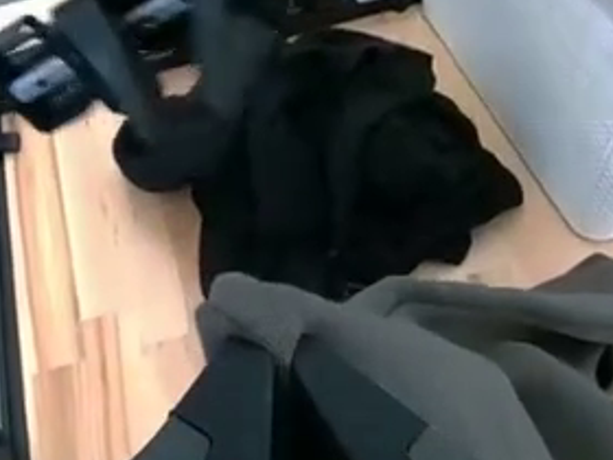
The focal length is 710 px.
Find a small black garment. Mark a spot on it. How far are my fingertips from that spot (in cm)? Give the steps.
Where the fingertips would meet: pixel (279, 361), depth ≈ 10.9 cm
Small black garment: pixel (347, 182), depth ≈ 52.9 cm
Ahead = object depth − fingertip depth = 52.9 − 10.9 = 42.0 cm
Right of the fingertips ≈ 9.1 cm
Down from the fingertips ≈ -6.1 cm
Distance = √(ahead² + right² + down²) = √(42.0² + 9.1² + (-6.1)²) = 43.4 cm
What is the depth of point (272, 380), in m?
0.086
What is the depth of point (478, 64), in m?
0.648
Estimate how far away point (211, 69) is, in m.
0.277
